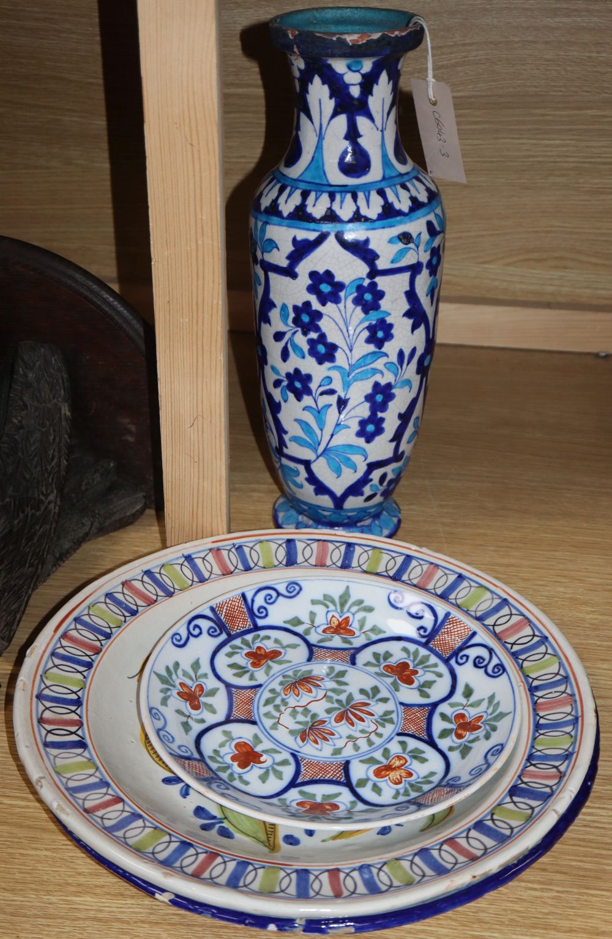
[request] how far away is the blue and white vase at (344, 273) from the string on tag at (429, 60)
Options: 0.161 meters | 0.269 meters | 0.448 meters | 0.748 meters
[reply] 0.161 meters
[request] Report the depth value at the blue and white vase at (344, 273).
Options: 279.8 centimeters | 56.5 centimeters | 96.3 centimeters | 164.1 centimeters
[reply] 96.3 centimeters
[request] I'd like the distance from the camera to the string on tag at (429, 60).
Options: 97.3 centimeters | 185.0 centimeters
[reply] 97.3 centimeters
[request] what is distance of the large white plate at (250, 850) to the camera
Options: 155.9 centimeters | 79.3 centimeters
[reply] 79.3 centimeters
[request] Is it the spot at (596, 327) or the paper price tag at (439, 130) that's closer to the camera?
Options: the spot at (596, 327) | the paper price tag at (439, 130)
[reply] the paper price tag at (439, 130)
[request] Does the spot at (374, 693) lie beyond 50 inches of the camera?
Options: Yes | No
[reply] No
